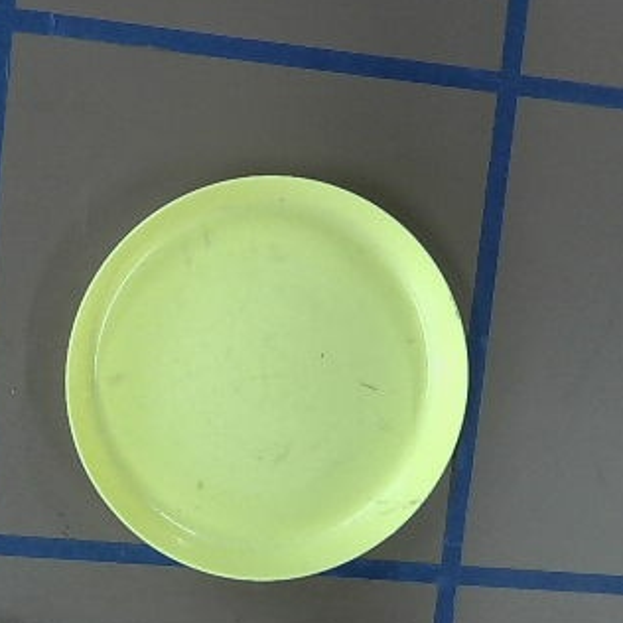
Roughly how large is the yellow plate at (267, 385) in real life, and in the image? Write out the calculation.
True size ≈ 18.6 cm
Edge pixels: (266, 178), (266, 578)
Size in the image = 578 - 178 = 400 px
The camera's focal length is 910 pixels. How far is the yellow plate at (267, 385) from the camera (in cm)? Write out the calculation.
Distance from the camera = focal length · true size / size in the image = 910 · 18.6 / 400 = 42.3 cm
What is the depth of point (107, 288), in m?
0.41
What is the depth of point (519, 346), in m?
0.44
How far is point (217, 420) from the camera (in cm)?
42.8
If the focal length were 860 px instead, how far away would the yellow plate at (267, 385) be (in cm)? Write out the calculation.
Distance from the camera = focal length · true size / size in the image = 860 · 18.6 / 400 = 40.0 cm
